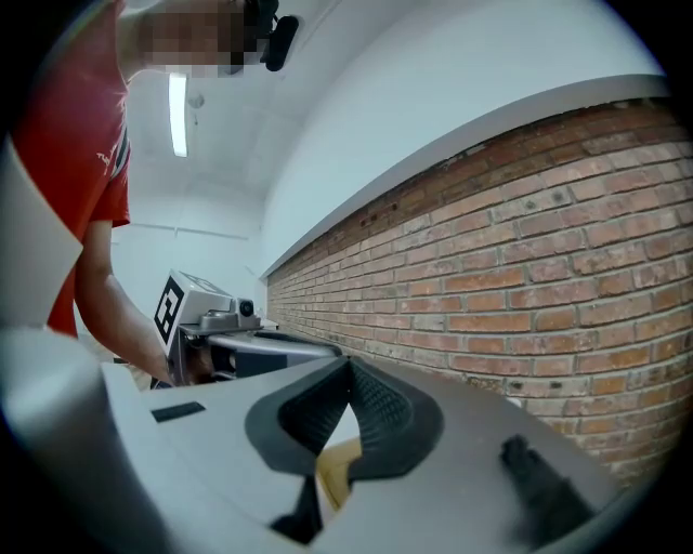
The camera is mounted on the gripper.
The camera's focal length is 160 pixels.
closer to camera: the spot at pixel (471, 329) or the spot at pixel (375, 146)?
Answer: the spot at pixel (471, 329)
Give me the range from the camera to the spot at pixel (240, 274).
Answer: approx. 2614mm
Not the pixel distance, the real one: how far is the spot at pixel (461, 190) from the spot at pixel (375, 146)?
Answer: approx. 399mm
